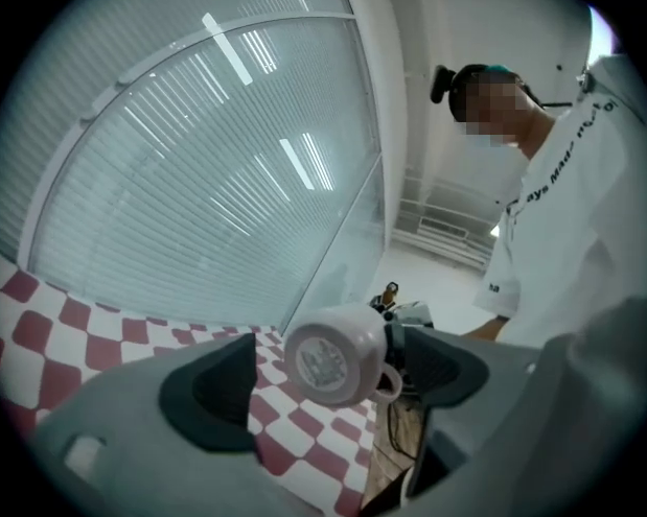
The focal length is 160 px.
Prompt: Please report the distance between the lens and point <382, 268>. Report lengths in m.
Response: About 3.499 m from the camera.

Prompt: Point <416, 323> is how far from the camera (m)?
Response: 0.230 m or so.

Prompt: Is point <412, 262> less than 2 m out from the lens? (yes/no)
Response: No

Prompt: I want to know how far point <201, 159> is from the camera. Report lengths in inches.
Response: That's 12.3 in.

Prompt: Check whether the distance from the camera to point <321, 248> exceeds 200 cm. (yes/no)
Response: No

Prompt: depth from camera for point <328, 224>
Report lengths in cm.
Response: Roughly 101.8 cm from the viewpoint.

